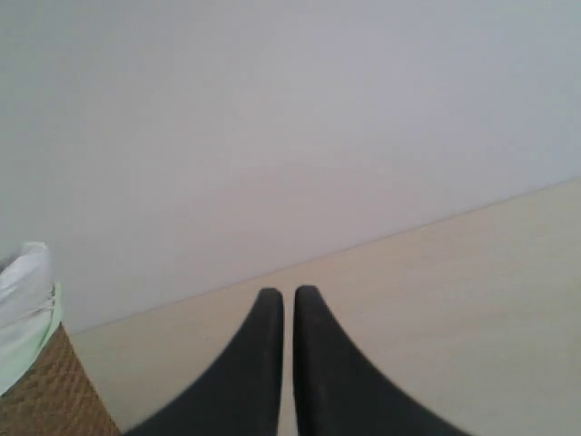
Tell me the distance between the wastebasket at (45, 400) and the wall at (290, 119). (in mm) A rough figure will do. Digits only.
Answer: 443
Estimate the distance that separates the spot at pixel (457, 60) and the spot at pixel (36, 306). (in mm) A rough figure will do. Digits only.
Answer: 559
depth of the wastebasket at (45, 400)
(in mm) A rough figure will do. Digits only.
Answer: 403
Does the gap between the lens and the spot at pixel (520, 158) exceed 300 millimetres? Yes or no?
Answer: Yes.
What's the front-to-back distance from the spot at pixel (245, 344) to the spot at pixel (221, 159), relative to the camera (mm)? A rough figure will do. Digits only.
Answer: 601
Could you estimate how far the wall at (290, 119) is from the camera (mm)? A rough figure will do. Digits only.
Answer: 650
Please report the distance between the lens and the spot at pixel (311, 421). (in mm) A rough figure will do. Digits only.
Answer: 66
